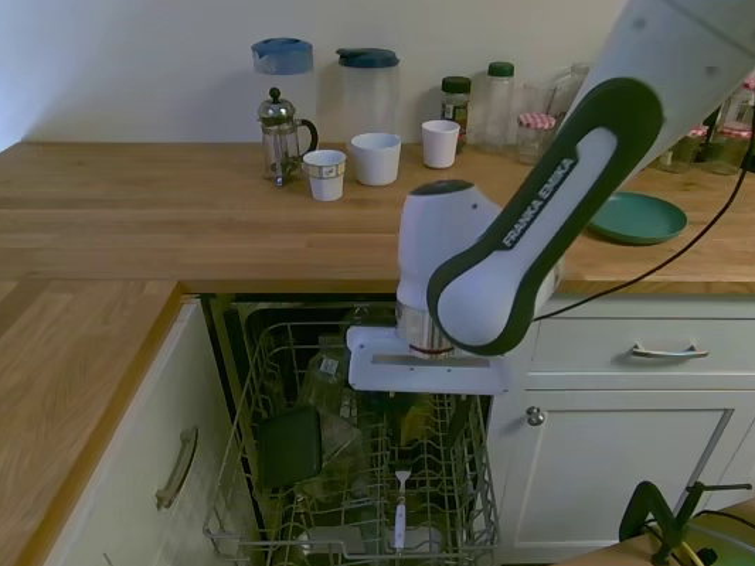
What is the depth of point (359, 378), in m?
0.682
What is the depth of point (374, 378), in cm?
68.0
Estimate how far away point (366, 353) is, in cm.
66.4
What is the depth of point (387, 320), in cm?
65.8
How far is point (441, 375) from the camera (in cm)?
67.1
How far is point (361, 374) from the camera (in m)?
0.679
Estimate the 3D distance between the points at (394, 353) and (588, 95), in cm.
34.3
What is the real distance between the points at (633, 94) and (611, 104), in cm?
1.6
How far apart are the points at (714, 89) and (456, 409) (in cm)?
42.5
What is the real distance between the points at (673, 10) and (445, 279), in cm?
25.7
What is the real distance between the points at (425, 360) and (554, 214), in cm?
27.0
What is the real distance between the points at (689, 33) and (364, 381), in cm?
46.1
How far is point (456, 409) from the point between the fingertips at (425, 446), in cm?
8.0
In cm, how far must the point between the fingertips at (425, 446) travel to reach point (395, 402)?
8.7
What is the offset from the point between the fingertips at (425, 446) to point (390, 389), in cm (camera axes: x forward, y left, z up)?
-5.1, 4.8, 8.0
